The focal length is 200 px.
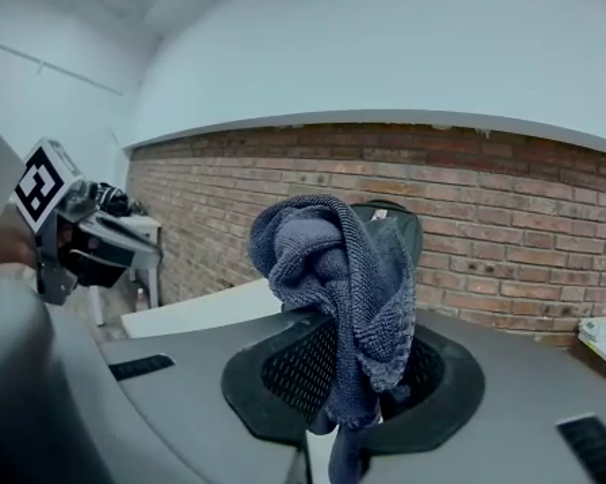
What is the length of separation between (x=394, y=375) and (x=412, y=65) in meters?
0.749

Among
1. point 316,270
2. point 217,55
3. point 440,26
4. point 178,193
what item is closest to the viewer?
point 316,270

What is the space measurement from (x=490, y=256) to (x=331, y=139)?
0.730 metres

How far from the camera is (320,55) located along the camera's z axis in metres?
0.594

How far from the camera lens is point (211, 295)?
67.3 cm

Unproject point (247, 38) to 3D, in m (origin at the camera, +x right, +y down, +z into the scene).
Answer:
(-0.385, -1.075, 0.818)

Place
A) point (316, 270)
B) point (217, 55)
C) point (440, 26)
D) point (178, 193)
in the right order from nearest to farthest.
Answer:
1. point (316, 270)
2. point (440, 26)
3. point (217, 55)
4. point (178, 193)

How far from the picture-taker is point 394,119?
1.775 feet

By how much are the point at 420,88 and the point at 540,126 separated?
38.5 cm

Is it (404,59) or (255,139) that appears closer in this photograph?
(404,59)

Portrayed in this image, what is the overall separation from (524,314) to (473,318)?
0.598 ft

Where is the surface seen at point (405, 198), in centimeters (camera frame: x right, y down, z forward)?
(34.1, -14.0, 61.6)

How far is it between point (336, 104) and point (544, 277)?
36.03 inches

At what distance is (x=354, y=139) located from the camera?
697mm

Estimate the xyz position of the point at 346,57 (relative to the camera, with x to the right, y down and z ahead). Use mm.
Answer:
(117, -653, 539)

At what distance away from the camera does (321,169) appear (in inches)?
30.80

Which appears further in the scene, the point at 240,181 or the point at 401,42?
the point at 240,181

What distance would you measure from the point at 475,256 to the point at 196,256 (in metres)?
1.436

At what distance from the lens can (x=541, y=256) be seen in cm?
37.7

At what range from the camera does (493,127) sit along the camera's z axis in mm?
375

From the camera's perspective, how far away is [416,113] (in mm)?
468

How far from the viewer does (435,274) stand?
1.916 ft
